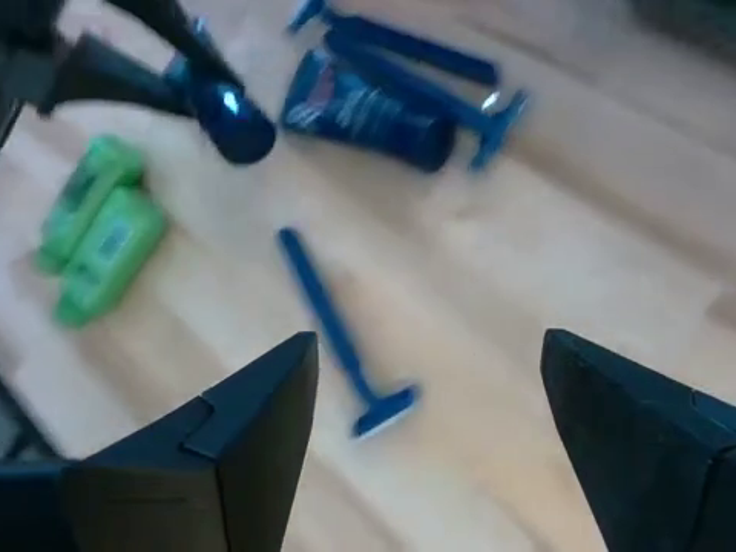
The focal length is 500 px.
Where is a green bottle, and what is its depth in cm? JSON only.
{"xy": [124, 235], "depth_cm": 29.5}
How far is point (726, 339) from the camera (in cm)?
19.5
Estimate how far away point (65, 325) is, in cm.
34.6
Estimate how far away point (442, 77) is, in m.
0.24
